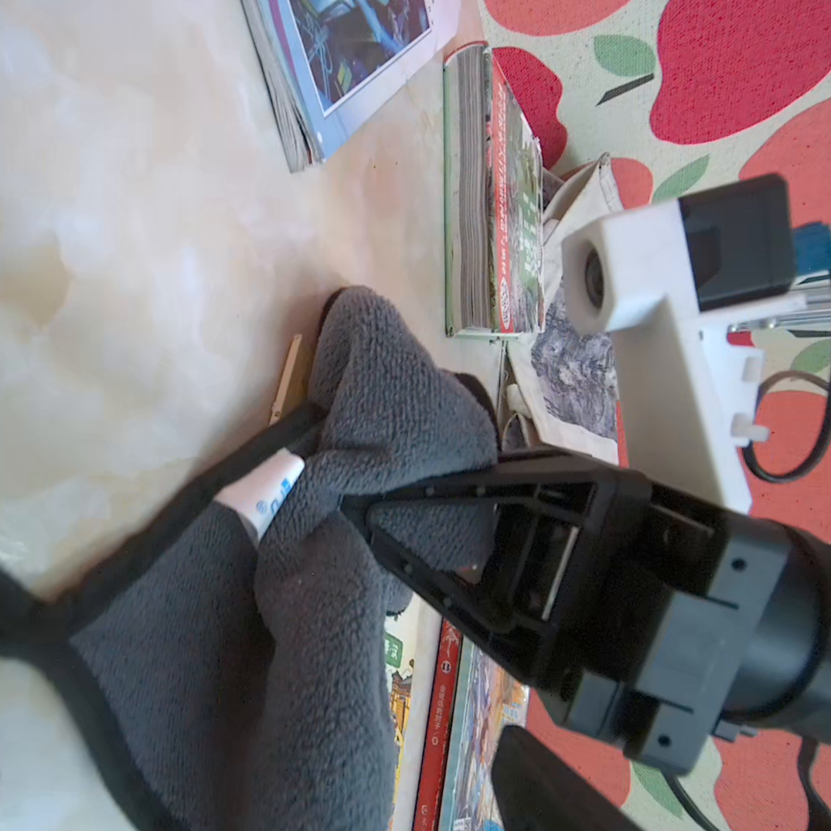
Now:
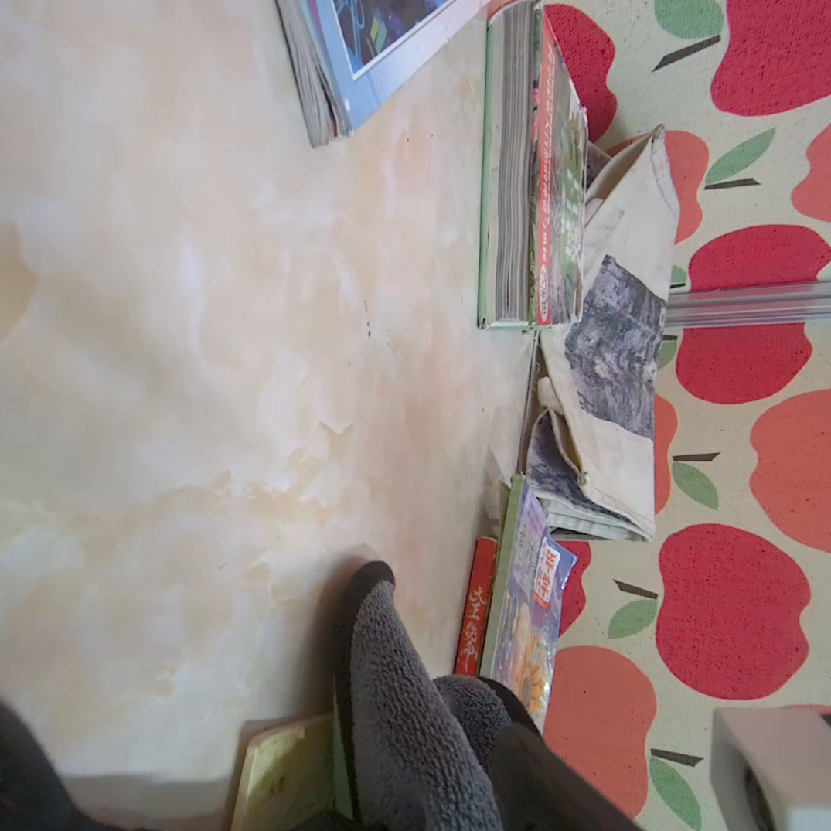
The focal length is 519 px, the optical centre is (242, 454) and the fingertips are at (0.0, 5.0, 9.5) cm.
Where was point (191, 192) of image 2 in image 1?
[191, 209]
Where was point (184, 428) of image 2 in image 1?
[187, 407]
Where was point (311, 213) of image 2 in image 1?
[291, 228]
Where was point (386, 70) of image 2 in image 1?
[353, 108]
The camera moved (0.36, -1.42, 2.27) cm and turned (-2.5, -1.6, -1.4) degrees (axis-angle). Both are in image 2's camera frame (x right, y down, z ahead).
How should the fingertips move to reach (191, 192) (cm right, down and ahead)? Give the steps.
In image 1: (191, 209)
Lens distortion: small
Without the rotation = (191, 209) rotated by (2.5, 1.6, 1.4) degrees = (211, 180)
Disparity in x = 211 - 191 = 20 px
Pixels from centre = 211 - 242 = -31 px
Depth = (focal length * move right - pixels from centre * move ahead) / disparity = (519 * 0.36 - (-31) * 2.27) / 20 = (186.84 - (-70.37)) / 20 = 257.21 / 20 = 12.9 cm
Right of the camera ≈ -1.3 cm
Down from the camera ≈ -6.0 cm
From the fingertips = (right, down, depth) - fingertips = (-1.3, -6.0, 12.9) - (0.0, 5.0, 9.5) = (-1.3, -11.0, 3.4) cm
Would closing now pinch that exact spot? no
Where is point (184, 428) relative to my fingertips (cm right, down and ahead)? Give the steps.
In image 1: (187, 407)
Lens distortion: small
Without the rotation = (187, 407) rotated by (2.5, 1.6, 1.4) degrees = (203, 383)
Disparity in y = 383 - 428 = -45 px
Pixels from centre = 383 - 454 = -71 px
Depth = (focal length * move down - pixels from centre * move ahead) / disparity = (519 * (-1.42) - (-71) * 2.27) / (-45) = (-736.98 - (-161.17)) / (-45) = -575.81 / (-45) = 12.8 cm
Right of the camera = (x - centre x) * depth / focal length = (184 - 242) * 12.8 / 519 = -1.4 cm
Down from the camera = (y - centre y) * depth / focal length = (428 - 454) * 12.8 / 519 = -0.6 cm
From the fingertips = (right, down, depth) - fingertips = (-1.4, -0.6, 12.8) - (0.0, 5.0, 9.5) = (-1.4, -5.6, 3.3) cm
Would closing now pinch that exact spot? no
